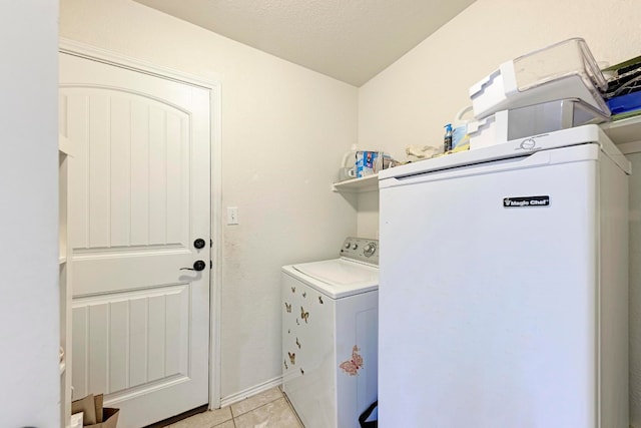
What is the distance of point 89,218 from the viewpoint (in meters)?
1.26

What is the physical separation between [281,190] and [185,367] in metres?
1.31

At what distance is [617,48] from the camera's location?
0.94m

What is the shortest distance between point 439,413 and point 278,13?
2.05 meters

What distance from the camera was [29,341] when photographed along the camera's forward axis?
394 mm

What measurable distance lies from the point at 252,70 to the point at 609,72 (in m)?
1.82

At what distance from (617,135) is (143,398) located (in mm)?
2505

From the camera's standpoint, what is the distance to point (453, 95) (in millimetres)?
1483

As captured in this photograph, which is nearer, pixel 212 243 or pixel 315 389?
pixel 315 389

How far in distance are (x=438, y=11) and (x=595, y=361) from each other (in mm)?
1774

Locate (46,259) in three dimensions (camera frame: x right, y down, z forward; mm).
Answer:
(-462, 76, 405)

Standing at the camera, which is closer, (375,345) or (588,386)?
(588,386)

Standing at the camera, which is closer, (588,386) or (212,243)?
(588,386)

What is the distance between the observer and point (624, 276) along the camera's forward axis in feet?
2.63

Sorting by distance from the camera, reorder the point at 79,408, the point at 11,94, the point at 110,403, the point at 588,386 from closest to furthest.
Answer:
the point at 11,94 → the point at 588,386 → the point at 79,408 → the point at 110,403

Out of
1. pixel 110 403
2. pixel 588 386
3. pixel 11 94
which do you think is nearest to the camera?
pixel 11 94

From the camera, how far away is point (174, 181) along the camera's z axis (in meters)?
1.46

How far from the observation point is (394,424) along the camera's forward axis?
902 mm

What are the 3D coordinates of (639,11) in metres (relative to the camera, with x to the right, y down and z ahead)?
(1.18, -0.75, 0.89)

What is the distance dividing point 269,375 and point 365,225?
1378 mm

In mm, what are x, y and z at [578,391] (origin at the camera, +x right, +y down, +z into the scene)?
(542, 373, 505)

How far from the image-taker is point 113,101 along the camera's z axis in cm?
130

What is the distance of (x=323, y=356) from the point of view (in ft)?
4.06
